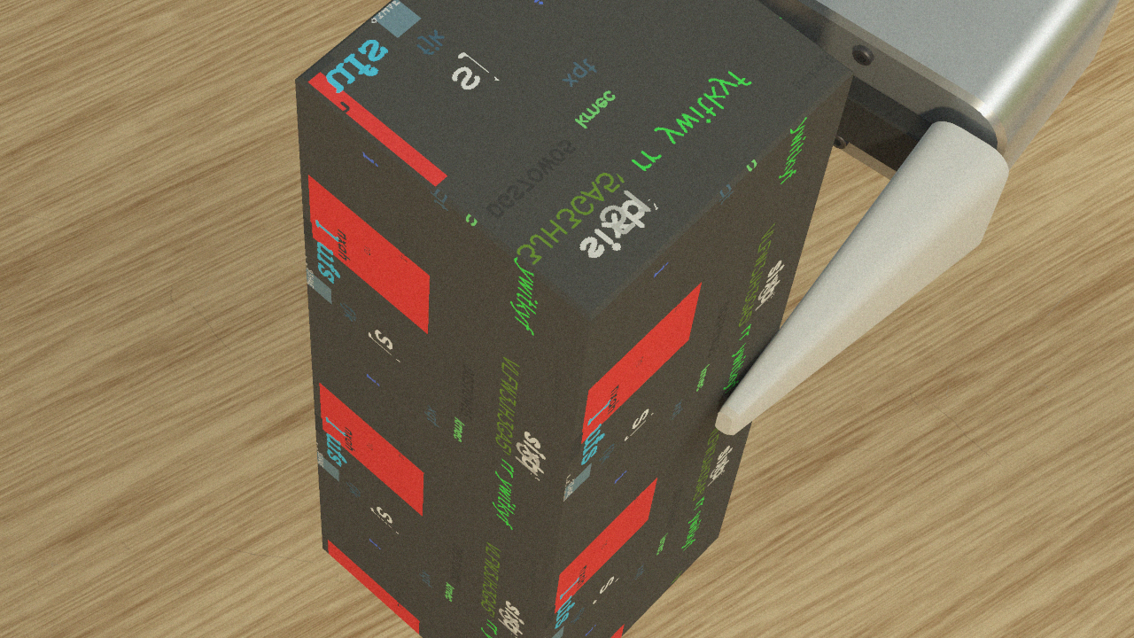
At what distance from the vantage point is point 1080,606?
0.839 m

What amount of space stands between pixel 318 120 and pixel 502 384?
0.197 feet

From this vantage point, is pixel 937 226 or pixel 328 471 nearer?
pixel 937 226

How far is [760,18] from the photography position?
1.408 feet

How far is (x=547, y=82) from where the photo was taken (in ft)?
1.376

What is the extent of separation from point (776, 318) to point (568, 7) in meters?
0.100

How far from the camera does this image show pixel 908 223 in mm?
512

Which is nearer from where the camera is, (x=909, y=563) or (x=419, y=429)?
(x=419, y=429)

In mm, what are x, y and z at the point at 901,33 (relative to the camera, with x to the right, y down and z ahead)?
(73, -62, 528)

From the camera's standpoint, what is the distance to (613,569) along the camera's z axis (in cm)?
53.1

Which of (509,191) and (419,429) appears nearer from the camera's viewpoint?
(509,191)

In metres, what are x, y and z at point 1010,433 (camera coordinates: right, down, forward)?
(0.163, 0.042, 0.889)

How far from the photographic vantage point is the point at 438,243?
1.380 ft

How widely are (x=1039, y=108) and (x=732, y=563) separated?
34.4 cm

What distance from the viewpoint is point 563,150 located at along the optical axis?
0.413 m

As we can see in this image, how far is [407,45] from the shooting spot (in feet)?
1.383

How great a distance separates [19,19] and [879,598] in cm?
45.6
